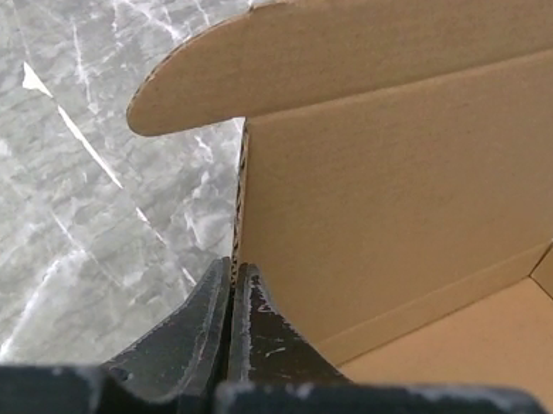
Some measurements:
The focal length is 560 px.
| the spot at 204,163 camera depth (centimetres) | 30.6 |
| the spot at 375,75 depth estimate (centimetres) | 12.9 |
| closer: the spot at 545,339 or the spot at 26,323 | spot at 26,323 |
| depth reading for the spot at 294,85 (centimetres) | 11.9 |
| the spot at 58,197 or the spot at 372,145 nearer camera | spot at 372,145 |
